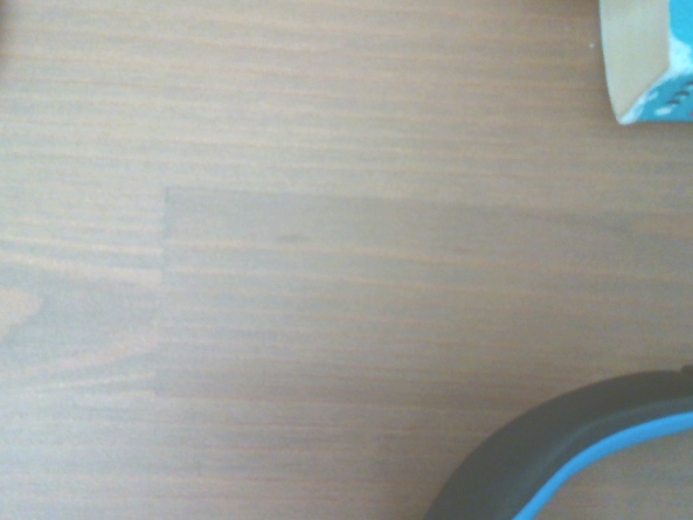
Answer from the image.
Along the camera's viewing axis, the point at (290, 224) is 0.165 m out.
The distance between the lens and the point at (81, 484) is 0.163 m.
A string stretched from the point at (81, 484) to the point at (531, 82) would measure 0.139 m.
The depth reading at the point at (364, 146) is 0.166 m.
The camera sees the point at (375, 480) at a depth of 0.166 m.
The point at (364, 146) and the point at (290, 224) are 0.025 m apart.
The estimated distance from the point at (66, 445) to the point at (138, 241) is 0.049 m.
